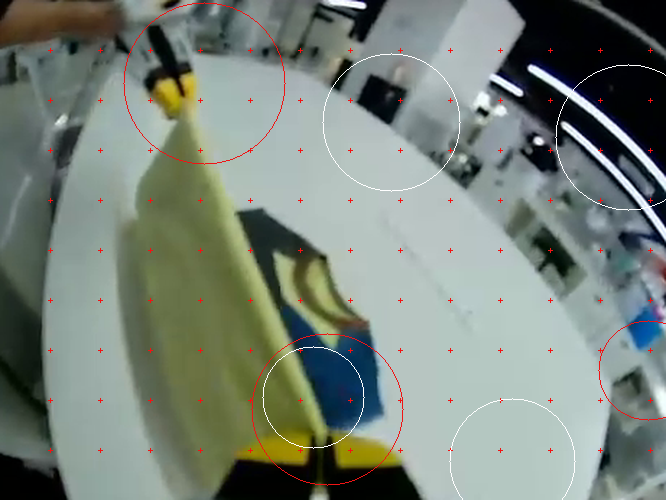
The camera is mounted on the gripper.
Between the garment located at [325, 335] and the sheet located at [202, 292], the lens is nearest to the sheet.
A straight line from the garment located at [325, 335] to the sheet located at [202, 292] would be 20.0 centimetres long.
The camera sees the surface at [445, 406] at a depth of 33.4 centimetres.
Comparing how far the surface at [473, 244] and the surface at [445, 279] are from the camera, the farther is the surface at [473, 244].
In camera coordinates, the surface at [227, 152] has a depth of 57.2 centimetres.
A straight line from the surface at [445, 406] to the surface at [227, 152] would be 58.7 centimetres long.
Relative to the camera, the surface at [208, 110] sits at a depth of 71.4 centimetres.
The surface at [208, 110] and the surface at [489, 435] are 92.6 centimetres apart.
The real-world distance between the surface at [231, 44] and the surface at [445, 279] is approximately 579.2 centimetres.
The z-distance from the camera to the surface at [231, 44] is 438.8 centimetres.
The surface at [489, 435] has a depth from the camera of 32.4 centimetres.
